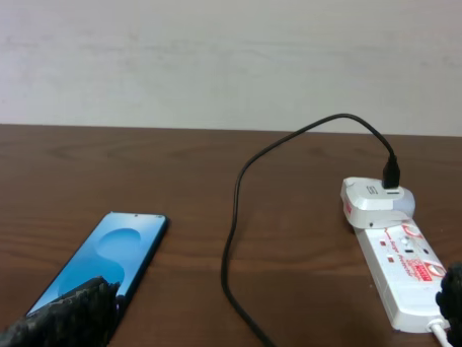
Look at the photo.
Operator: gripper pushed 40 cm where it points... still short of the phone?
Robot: No
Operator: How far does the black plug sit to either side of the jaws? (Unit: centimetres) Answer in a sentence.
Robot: To line the gripper up with the black plug, it needs to move 12.9 cm right.
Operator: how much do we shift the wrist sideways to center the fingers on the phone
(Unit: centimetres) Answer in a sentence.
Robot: Relative to the jaws, the side-to-side position of the phone is 14.8 cm left.
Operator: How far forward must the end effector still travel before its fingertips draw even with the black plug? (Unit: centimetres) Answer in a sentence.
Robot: The approach-axis offset between the TCP and the black plug is 24.3 cm.
